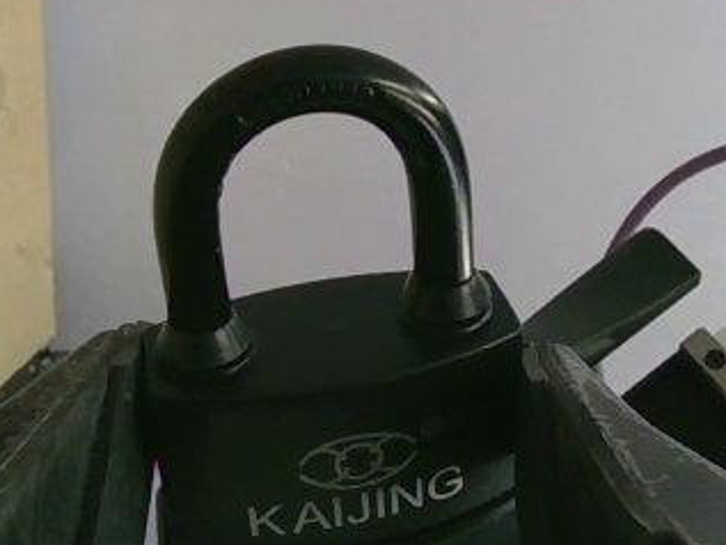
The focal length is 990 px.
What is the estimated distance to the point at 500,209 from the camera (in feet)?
2.469

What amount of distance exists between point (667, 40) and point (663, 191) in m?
0.112

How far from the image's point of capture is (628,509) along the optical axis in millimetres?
84

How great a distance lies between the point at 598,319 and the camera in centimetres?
26.5

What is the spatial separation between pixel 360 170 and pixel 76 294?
24.7 centimetres

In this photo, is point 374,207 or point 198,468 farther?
point 374,207

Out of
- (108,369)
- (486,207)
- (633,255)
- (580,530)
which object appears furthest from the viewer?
(486,207)

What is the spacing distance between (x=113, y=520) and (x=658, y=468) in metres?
0.063

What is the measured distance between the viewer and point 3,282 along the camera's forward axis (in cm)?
65.0

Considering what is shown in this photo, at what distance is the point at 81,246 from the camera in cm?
78.1

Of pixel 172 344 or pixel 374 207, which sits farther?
pixel 374 207

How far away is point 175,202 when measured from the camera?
12.2cm

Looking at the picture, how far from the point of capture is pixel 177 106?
752 millimetres

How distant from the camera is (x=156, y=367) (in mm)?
132

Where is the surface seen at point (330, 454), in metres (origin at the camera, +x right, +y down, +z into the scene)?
(-0.004, 0.024, 0.132)

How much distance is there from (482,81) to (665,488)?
66.4cm

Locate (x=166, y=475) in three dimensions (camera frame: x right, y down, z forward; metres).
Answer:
(-0.026, 0.027, 0.134)

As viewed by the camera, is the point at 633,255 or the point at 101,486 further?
the point at 633,255

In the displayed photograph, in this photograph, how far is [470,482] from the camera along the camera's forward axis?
5.55 inches

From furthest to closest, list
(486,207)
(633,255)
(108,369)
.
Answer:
(486,207) > (633,255) > (108,369)

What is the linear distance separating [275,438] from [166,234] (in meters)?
0.030

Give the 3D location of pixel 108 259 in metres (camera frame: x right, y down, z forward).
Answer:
(-0.199, -0.011, 0.783)

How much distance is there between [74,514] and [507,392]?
0.061 m
